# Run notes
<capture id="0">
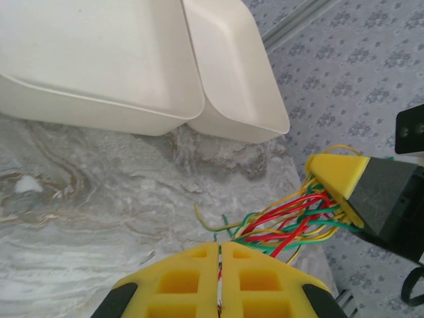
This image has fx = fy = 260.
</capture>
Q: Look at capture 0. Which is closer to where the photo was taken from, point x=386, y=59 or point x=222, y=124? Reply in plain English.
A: Point x=222, y=124, by the look of it.
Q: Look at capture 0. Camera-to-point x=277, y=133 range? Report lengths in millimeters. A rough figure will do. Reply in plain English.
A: The camera is 510 mm from point x=277, y=133.
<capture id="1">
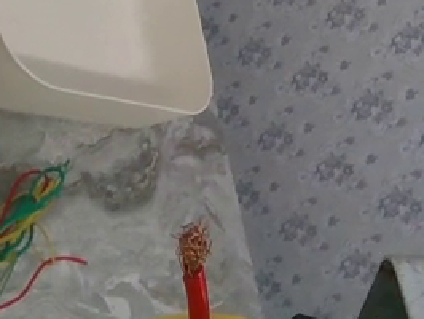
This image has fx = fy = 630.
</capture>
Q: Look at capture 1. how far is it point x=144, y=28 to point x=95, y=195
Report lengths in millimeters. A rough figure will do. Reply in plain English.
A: Roughly 201 mm in a straight line.
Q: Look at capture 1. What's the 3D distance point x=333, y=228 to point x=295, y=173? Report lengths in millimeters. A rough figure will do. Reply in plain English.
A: 82 mm or so.
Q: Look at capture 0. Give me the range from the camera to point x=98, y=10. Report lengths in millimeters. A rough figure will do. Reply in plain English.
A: Around 387 mm.
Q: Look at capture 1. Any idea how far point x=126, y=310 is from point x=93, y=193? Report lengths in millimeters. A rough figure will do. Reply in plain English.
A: roughly 104 mm
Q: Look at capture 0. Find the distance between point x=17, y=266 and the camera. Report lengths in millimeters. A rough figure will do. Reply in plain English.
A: Point x=17, y=266 sits about 220 mm away.
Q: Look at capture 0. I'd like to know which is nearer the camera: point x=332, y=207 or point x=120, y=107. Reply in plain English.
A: Point x=332, y=207, by the look of it.
